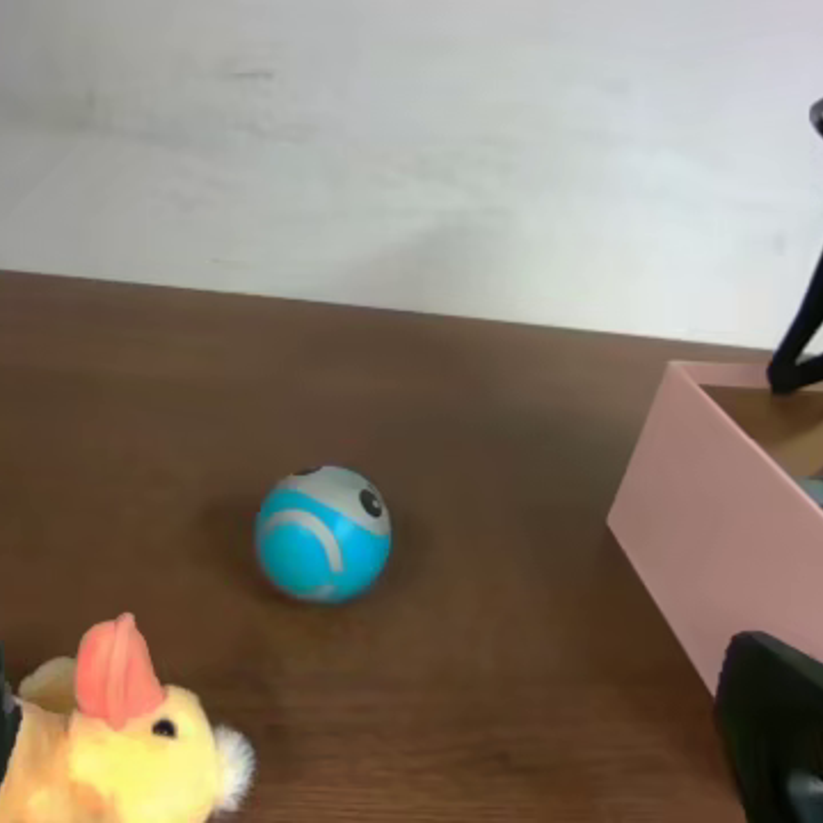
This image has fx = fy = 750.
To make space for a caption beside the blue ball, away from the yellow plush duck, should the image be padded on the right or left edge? right
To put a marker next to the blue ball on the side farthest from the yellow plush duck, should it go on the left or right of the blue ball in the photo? right
